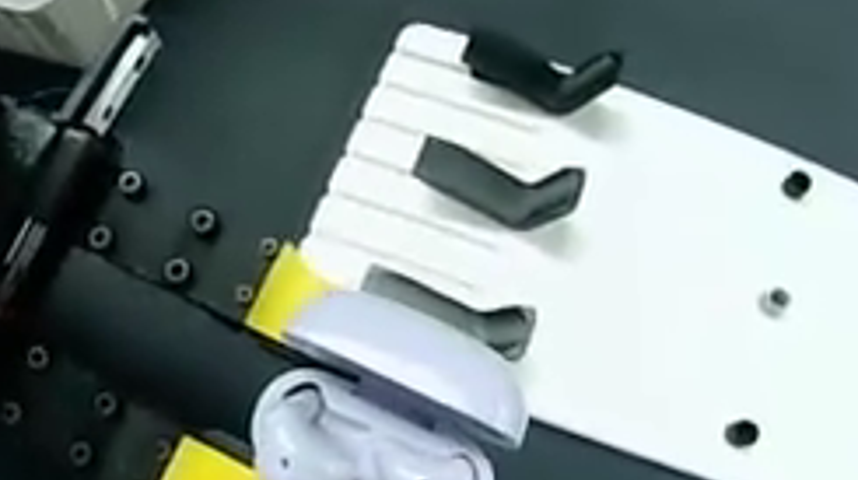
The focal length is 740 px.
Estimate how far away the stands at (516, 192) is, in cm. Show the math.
True size ≈ 6.7 cm
Edge pixels: (411, 169), (575, 205)
Size in the image = √((575 − 411)² + (205 − 169)²) = 168 px
Distance from the camera = focal length × true size ÷ size in the image = 740 × 6.7 ÷ 168 = 29.5 cm
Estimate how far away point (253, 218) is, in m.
0.328
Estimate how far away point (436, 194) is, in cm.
31.6
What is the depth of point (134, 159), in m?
0.340
